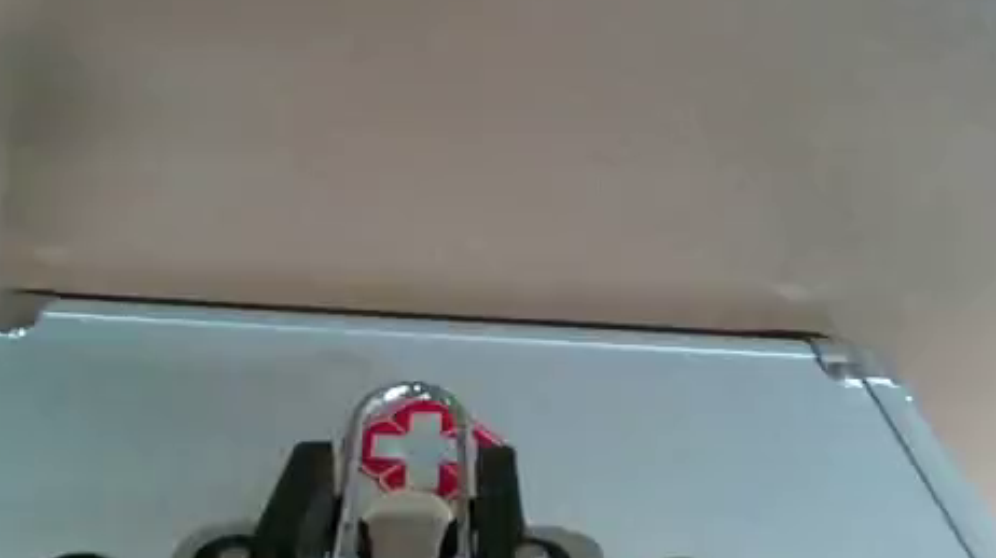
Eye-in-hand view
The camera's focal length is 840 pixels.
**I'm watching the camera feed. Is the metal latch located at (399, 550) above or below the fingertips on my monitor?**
In the photo, the metal latch located at (399, 550) is below the fingertips.

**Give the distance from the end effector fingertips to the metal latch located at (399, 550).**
1.2 cm away.

